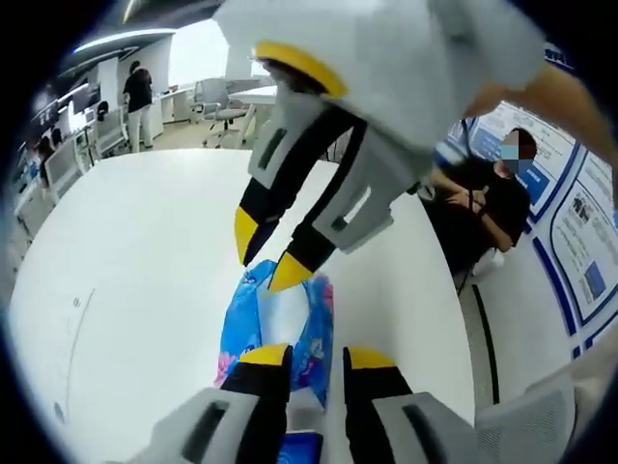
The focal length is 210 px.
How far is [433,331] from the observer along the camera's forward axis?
0.23 m

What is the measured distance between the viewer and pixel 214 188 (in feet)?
1.10

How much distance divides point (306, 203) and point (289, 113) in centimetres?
26.5

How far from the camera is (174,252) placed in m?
0.23

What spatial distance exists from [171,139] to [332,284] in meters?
3.50

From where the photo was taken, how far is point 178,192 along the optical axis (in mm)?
312

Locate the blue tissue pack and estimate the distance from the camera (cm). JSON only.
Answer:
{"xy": [280, 324], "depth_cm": 14.7}

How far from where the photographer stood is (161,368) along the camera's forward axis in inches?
5.43

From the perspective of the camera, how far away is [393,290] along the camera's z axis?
0.857 feet

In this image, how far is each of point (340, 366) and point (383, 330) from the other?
7.0 centimetres

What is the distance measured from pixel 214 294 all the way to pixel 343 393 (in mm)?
177

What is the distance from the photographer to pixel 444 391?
0.564 ft

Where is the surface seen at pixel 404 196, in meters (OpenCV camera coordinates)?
(0.203, -0.131, 0.440)

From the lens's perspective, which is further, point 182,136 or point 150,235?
point 182,136

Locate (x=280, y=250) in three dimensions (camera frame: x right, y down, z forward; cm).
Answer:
(-5.1, -0.2, 27.0)

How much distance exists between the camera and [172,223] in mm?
262

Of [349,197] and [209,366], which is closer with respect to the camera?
[349,197]

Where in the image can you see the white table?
(126,251)

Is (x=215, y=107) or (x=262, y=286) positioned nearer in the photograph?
(x=262, y=286)
